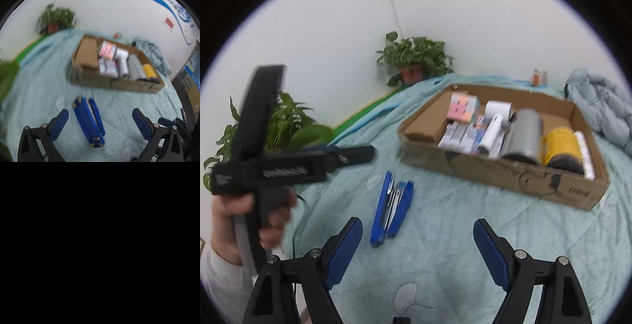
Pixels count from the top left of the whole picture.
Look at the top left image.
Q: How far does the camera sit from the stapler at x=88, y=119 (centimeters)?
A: 18.4
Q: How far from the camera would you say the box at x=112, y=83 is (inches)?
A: 10.9
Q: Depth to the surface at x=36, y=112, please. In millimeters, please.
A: 170
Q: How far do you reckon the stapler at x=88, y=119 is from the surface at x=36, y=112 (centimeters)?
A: 17.0
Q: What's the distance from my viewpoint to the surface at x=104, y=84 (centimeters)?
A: 28.0
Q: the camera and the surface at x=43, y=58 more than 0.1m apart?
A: Yes.
